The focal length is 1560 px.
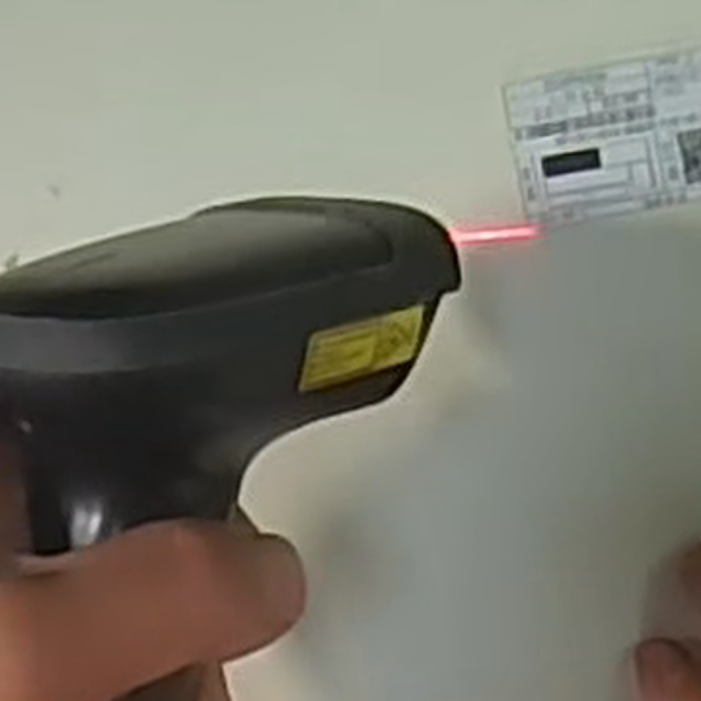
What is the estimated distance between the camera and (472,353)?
1.299 ft

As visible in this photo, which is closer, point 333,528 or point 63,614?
point 63,614

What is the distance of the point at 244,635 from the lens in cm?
26.1

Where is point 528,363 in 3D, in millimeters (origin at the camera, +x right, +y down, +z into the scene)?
(44, 3, 396)

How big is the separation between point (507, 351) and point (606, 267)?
1.26 inches

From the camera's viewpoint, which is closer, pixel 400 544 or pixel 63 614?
pixel 63 614

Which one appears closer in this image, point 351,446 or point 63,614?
point 63,614

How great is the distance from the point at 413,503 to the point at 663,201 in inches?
3.86

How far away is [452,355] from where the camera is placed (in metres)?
0.396

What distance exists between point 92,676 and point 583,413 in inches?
7.36

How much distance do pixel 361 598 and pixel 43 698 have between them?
163 mm

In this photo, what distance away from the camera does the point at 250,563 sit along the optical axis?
0.263 metres

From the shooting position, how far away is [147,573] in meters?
0.248

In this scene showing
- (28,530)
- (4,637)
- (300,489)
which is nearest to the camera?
(4,637)

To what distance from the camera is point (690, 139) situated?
40.2 cm

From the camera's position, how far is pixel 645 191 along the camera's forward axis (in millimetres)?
400

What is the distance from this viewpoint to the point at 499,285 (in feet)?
1.303

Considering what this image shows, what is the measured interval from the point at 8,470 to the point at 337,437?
0.133 m

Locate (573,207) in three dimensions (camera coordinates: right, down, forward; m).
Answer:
(0.056, -0.036, 0.400)

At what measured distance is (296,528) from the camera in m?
0.388

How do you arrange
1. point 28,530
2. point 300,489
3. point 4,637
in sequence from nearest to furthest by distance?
1. point 4,637
2. point 28,530
3. point 300,489

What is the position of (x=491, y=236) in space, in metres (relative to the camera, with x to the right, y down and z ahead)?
(0.035, -0.029, 0.398)

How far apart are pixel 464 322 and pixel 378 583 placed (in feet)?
0.226
